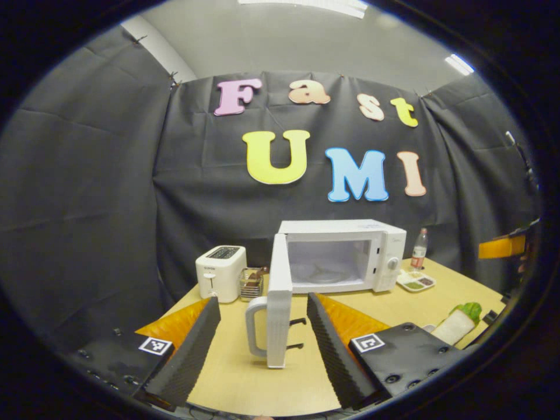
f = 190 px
The camera depth at the point at 123,213 is 634mm.
The camera depth at the point at 143,185 is 763mm.
The camera depth at the point at 337,142 is 960mm.
The camera depth at the point at 360,328 is 82mm.
The camera depth at the point at 140,217 is 738mm.
The camera depth at the point at 300,181 is 943mm.
From the look of it, the point at 349,252 is 767mm from the camera.
From the point at 140,217 to the point at 143,185 it is 194mm.
